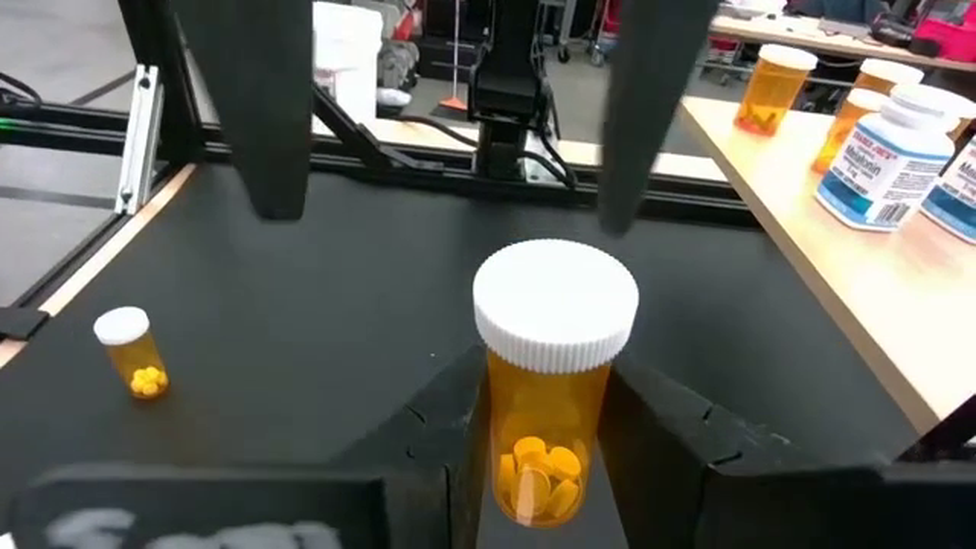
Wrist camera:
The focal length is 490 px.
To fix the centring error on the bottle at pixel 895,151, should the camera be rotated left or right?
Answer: right
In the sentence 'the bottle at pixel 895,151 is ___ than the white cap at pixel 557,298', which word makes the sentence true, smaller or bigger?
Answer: bigger
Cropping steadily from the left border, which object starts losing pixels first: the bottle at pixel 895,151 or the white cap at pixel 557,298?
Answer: the white cap
